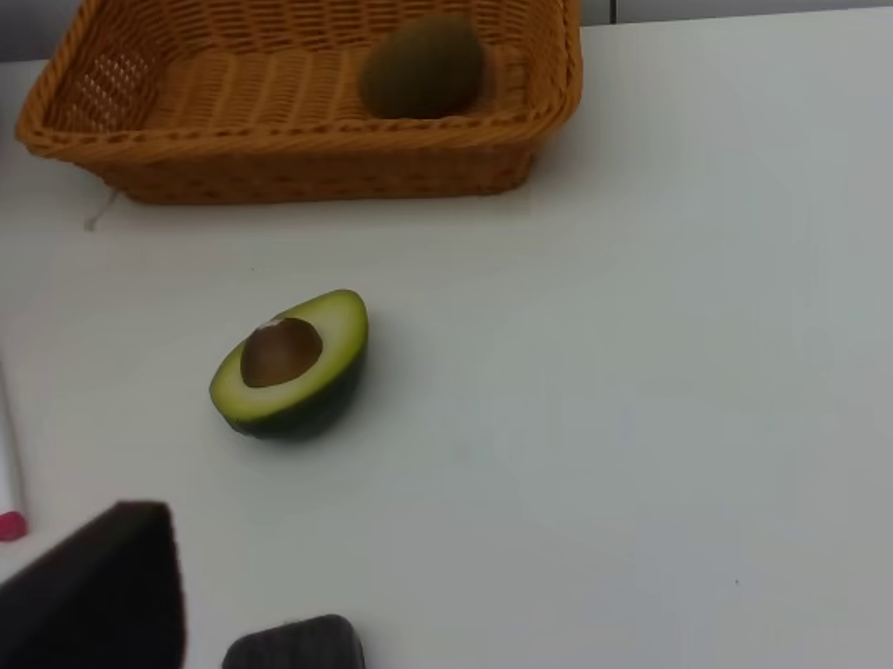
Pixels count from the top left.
The halved avocado width?
Looks like 5.4 cm.

What's the physical length of the halved avocado?
That's around 7.8 cm.

Please tell me the depth of the halved avocado as seen from the camera.
It's about 43.8 cm away.

